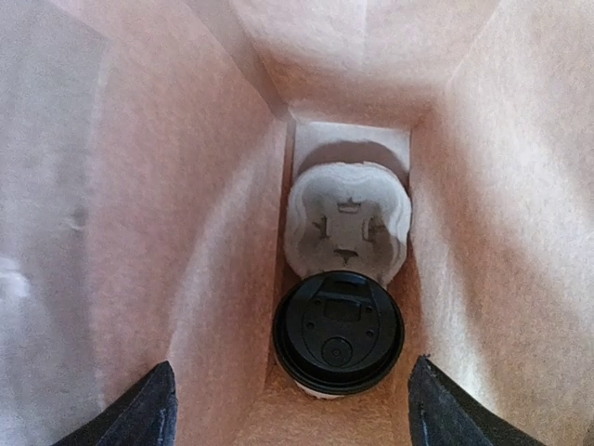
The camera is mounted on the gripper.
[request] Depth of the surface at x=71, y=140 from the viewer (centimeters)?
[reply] Roughly 6.3cm from the viewpoint.
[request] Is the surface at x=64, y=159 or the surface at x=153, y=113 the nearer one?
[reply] Going with the surface at x=64, y=159.
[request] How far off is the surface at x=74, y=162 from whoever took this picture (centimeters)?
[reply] I'd say 6.4cm.
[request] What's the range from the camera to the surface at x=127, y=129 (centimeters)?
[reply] Approximately 7.9cm.
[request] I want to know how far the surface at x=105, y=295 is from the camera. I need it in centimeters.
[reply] I'd estimate 7.6cm.
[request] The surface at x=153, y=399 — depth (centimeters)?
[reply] The depth is 7.5cm.
